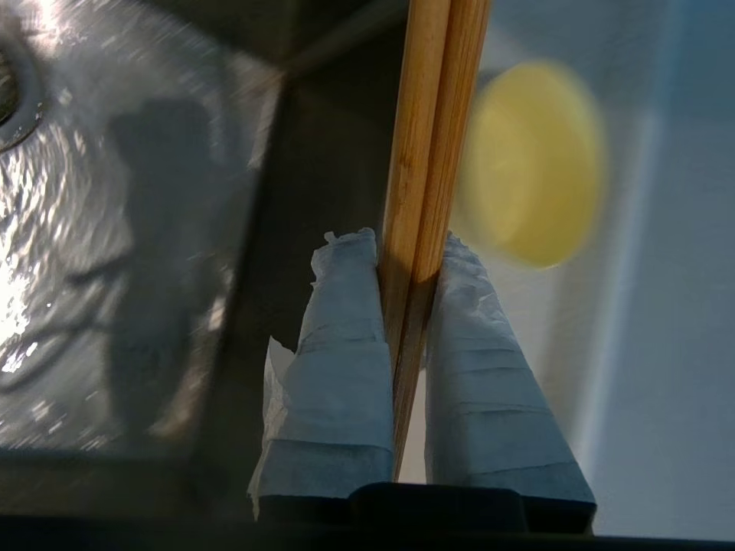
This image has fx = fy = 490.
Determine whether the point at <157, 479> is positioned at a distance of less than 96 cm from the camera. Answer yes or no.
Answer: Yes.
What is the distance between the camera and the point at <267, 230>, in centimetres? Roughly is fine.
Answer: 44 cm.
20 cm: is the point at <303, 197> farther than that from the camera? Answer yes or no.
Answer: Yes.
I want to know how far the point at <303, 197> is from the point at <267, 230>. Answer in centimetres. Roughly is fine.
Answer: 6 cm.
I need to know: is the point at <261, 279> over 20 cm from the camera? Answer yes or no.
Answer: Yes.
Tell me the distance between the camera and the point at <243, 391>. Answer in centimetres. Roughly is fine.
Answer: 42 cm.
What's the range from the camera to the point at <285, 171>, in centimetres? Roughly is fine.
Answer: 44 cm.
